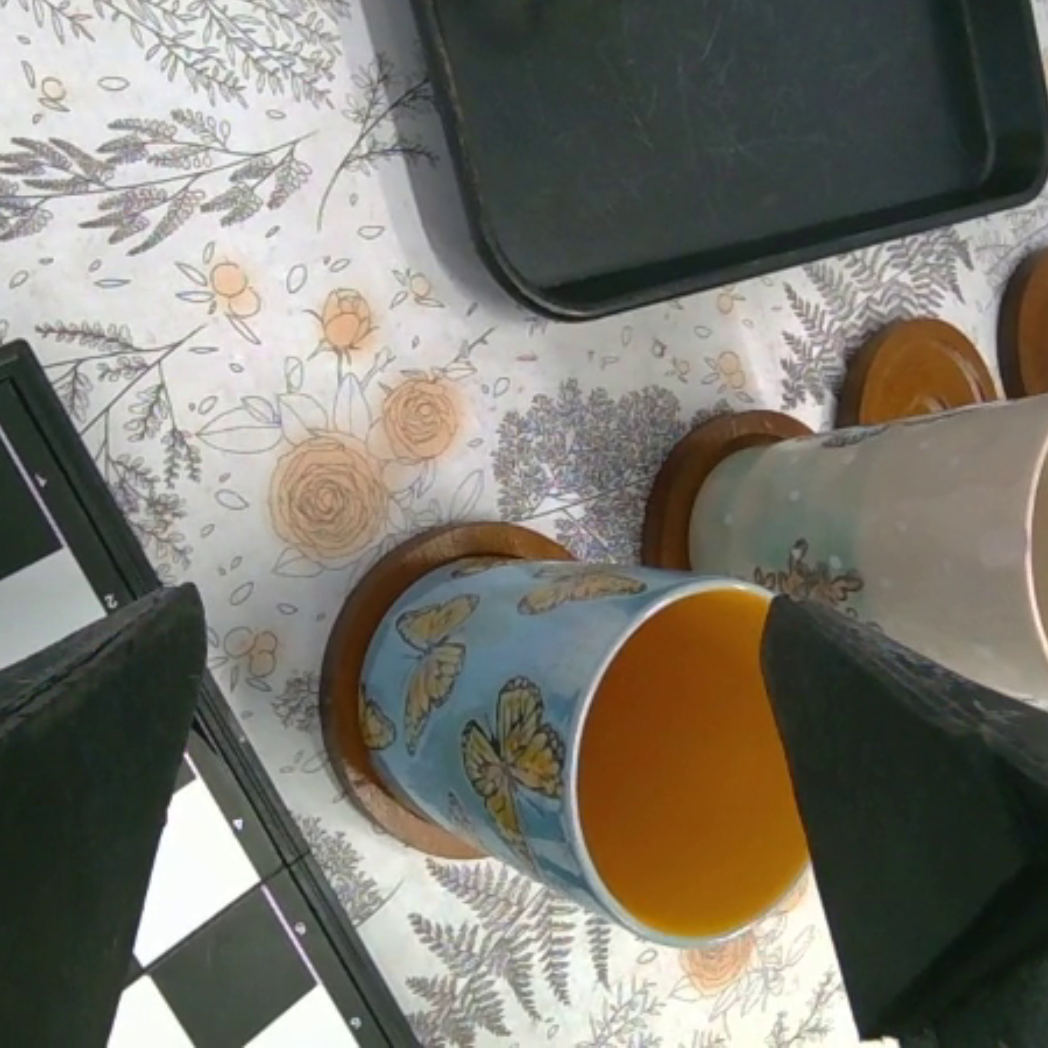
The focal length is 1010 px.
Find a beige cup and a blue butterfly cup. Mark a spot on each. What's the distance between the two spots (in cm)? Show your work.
Beige cup: pixel (986, 525), depth ≈ 26.5 cm
Blue butterfly cup: pixel (492, 681), depth ≈ 23.9 cm
Gap in the image plane ≈ 13.6 cm
Depth gap = 26.5 − 23.9 = 2.6 cm
Straight-line distance = √(gap in the image plane² + depth gap²) = √(13.6² + 2.6²) = 13.8 cm
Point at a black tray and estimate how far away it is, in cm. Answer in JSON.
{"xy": [746, 103], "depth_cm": 40.9}
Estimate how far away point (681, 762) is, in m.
0.266
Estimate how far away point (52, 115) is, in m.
0.271
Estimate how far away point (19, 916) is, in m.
0.090
